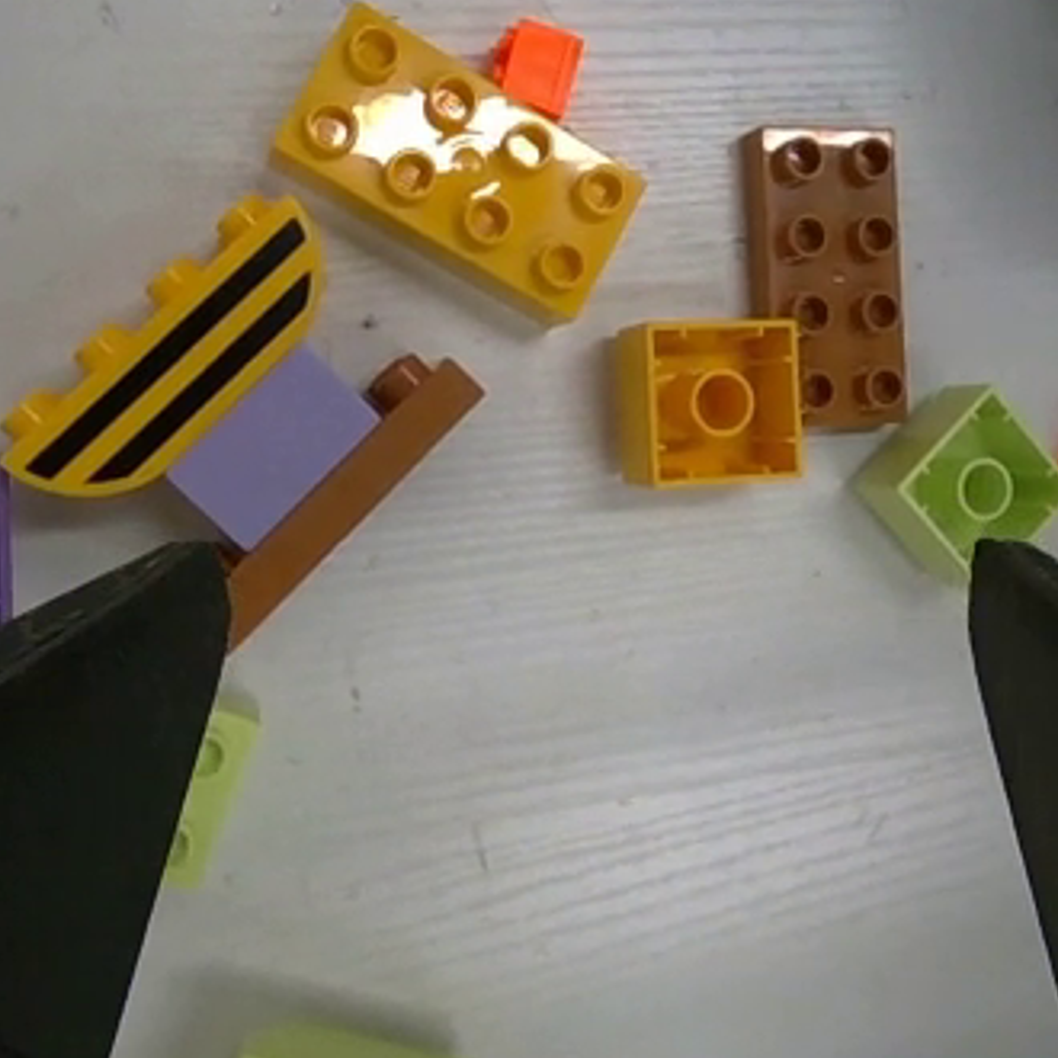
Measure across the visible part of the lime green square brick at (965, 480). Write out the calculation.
Actual size ≈ 3.5 cm
Edge pixels: (900, 541), (1023, 429)
Size in the image = √((1023 − 900)² + (541 − 429)²) = 166 px
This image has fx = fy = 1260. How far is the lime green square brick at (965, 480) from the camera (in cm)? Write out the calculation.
Distance = focal length × actual size ÷ size in the image = 1260 × 3.5 ÷ 166 = 26.6 cm
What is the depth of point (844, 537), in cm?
27.6
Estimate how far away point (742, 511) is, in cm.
26.9
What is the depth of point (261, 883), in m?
0.238
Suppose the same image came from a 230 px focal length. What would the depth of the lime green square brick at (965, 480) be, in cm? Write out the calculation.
Distance = focal length × actual size ÷ size in the image = 230 × 3.5 ÷ 166 = 4.8 cm
